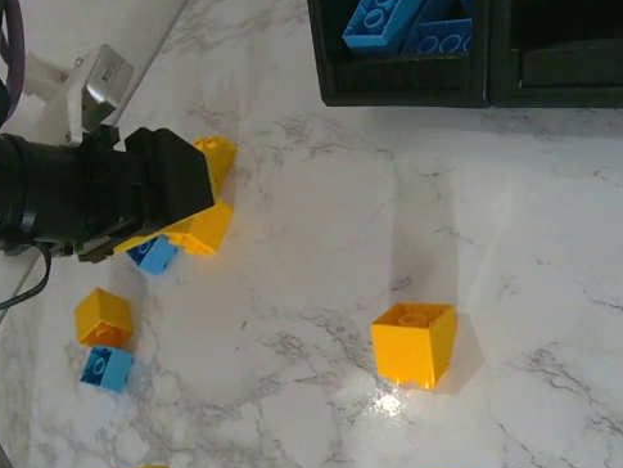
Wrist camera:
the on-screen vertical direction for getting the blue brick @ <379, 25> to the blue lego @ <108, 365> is down
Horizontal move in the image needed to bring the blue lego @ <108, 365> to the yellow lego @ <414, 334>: right.
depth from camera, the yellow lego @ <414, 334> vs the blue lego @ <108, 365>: closer
